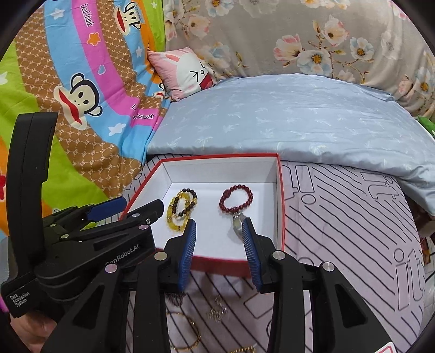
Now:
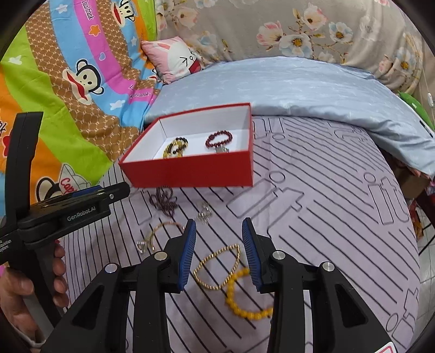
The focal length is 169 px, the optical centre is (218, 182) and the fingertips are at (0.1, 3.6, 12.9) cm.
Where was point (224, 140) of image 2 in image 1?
[242, 204]
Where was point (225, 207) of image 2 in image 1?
[243, 306]
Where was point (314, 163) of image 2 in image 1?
[347, 243]
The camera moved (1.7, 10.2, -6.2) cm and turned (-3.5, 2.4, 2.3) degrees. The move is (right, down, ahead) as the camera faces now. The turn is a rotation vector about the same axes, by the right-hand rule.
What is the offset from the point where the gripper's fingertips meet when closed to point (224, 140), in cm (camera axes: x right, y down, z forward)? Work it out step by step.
Match in image 1: (242, 204)
Lens distortion: small
With the camera's turn undone = (242, 204) rotated by (3.5, -2.4, -2.3) degrees = (235, 193)
Parallax in y = 193 - 140 = 53 px
Pixels from centre = 193 - 182 = 11 px
Depth = (focal length · move down - pixels from centre · move ahead) / parallax = (169 · 10.2 - 11 · (-6.2)) / 53 = (1723.8 - (-68.2)) / 53 = 1792 / 53 = 33.8 cm
Right of the camera ≈ 1.2 cm
Down from the camera ≈ -8.6 cm
From the fingertips = (right, down, depth) - fingertips = (1.2, -8.6, 33.8) - (0.1, 3.6, 12.9) = (1.1, -12.2, 20.9) cm
Between the fingers? no
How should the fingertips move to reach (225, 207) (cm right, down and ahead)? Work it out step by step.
Match in image 1: (243, 306)
Lens distortion: too large to triangulate
Depth ≈ 23.6 cm
Right of the camera = (x - centre x) · depth / focal length = (225 - 218) · 23.6 / 169 = 1.0 cm
Down from the camera = (y - centre y) · depth / focal length = (207 - 182) · 23.6 / 169 = 3.5 cm
From the fingertips = (right, down, depth) - fingertips = (1.0, 3.5, 23.6) - (0.1, 3.6, 12.9) = (0.9, -0.1, 10.7) cm
Between the fingers? no
